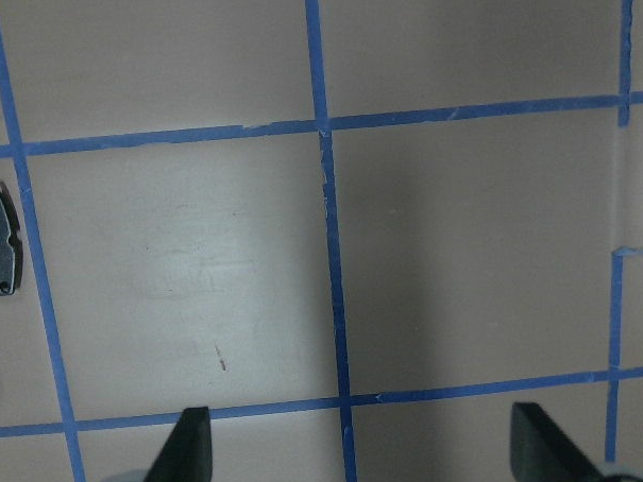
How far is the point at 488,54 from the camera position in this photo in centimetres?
38.5

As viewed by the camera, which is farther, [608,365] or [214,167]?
[608,365]

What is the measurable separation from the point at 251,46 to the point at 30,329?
0.296m

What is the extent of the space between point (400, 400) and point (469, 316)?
9.7 centimetres

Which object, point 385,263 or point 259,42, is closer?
point 259,42

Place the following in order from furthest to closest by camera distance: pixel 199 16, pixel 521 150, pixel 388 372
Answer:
pixel 388 372, pixel 521 150, pixel 199 16

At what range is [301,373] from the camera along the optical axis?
43.0 centimetres

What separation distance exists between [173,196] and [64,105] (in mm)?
107

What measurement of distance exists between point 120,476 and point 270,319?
7.89 inches

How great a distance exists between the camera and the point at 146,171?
39.2 cm

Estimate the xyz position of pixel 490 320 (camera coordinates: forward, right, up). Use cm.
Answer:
(42.7, 14.6, -6.8)

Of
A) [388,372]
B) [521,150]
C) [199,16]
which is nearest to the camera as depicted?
[199,16]

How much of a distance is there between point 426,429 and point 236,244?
238mm

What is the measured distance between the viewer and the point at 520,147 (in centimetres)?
39.9

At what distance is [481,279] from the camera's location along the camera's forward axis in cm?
41.9

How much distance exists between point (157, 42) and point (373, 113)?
0.174 meters

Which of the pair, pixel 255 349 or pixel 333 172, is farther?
pixel 255 349

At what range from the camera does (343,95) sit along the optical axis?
1.268 feet

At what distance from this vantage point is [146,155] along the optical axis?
0.389 metres

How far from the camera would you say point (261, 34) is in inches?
14.79

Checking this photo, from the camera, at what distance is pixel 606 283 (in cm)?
42.4

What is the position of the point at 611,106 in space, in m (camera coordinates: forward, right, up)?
(0.396, 0.233, 0.108)

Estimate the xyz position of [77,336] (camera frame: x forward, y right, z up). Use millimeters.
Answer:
(415, -206, -80)
